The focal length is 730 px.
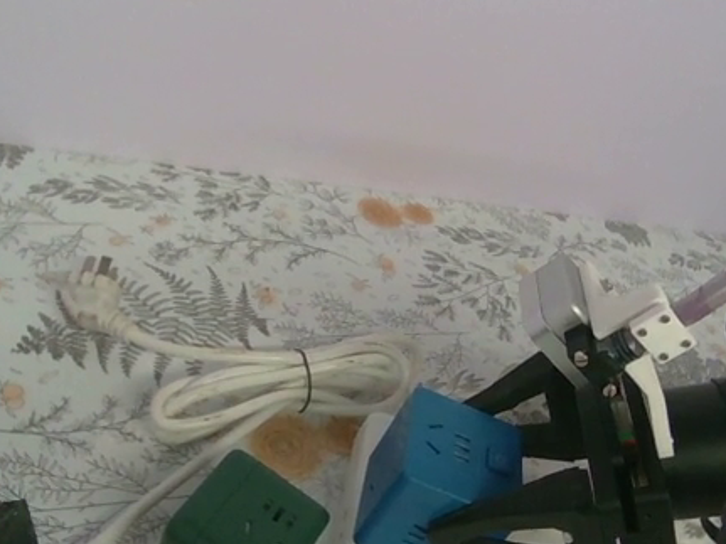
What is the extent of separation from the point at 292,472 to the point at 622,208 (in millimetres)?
510

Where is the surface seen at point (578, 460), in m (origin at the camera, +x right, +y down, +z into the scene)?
(0.113, 0.099, 0.382)

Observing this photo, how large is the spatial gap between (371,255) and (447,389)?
5.29 inches

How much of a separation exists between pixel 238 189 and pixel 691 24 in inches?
16.08

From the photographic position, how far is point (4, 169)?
51.0cm

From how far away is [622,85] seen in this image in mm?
649

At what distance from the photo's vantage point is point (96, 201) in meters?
0.52

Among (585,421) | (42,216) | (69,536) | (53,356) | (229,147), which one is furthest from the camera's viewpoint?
(229,147)

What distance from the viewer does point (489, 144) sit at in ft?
2.17

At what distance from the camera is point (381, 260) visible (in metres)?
0.59

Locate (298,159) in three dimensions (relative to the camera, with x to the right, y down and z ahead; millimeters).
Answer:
(-54, -95, 617)

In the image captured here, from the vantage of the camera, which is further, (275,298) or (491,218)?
(491,218)

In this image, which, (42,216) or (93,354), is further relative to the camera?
(42,216)

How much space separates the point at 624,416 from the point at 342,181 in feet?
1.29

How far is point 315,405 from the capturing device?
0.43 m

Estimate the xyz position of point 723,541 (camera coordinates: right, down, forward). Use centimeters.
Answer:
(4.6, 3.5, 9.3)

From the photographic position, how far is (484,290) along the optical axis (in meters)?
0.61

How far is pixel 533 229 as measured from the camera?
27.84 inches

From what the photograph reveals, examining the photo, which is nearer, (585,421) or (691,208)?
(585,421)

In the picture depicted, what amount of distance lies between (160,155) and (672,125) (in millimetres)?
479

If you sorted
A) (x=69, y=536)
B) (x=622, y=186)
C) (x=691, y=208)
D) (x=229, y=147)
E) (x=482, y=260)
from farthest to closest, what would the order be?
(x=691, y=208), (x=622, y=186), (x=482, y=260), (x=229, y=147), (x=69, y=536)

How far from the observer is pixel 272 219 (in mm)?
575

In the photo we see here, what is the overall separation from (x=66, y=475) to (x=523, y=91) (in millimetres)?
465
